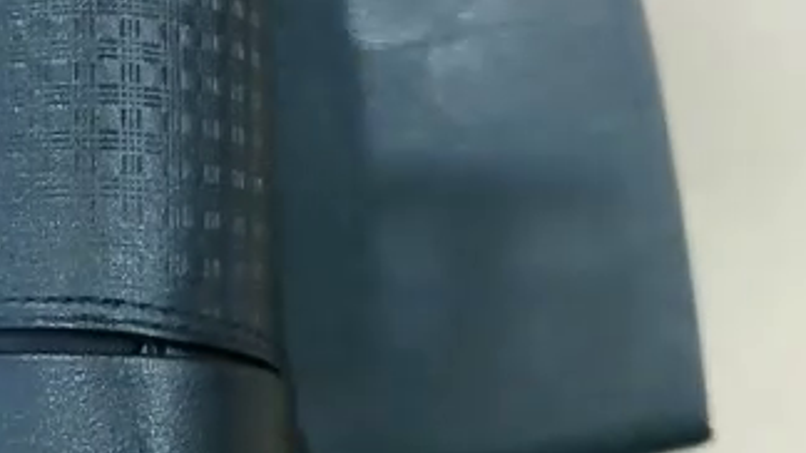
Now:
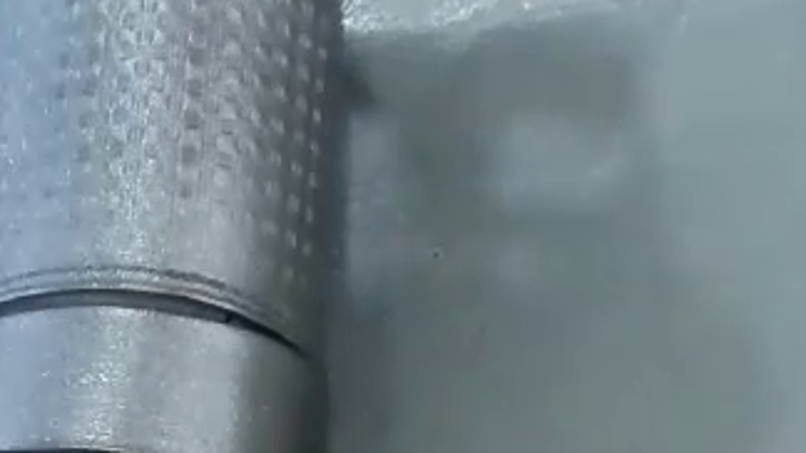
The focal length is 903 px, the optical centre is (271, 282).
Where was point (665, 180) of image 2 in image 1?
[495, 49]
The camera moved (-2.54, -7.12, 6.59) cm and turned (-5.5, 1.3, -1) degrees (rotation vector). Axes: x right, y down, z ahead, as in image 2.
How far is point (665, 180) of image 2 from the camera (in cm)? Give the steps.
In image 1: (495, 49)
Lens distortion: too large to triangulate
Estimated depth ~ 19.0 cm
